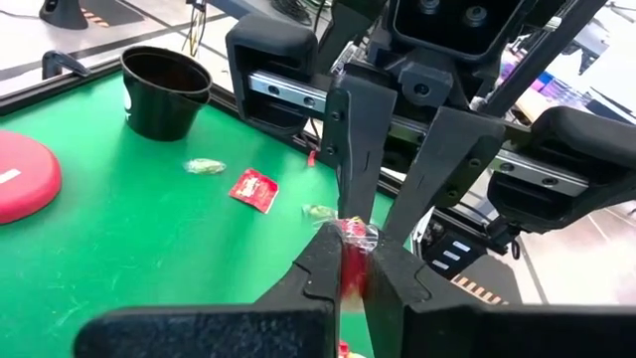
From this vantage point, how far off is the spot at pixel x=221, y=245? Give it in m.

0.475 meters

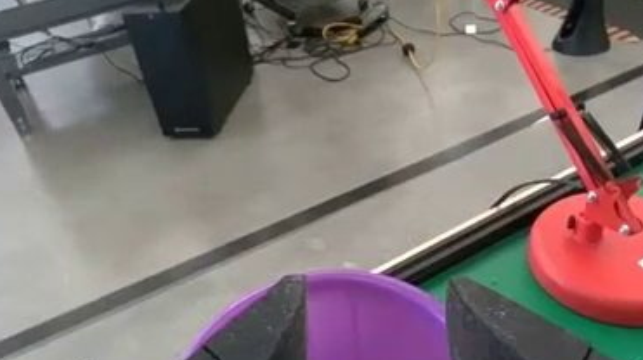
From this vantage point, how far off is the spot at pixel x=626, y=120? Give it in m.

2.144 meters

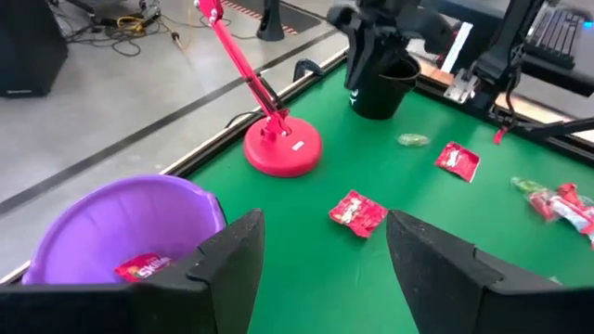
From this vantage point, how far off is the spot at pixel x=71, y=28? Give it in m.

2.490 meters

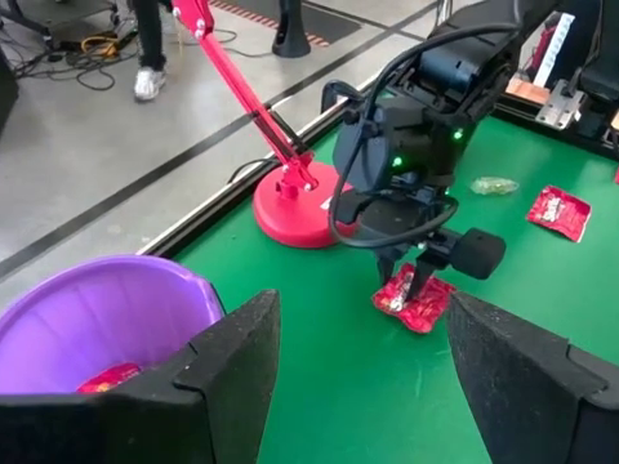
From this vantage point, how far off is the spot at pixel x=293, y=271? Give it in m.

0.507 meters

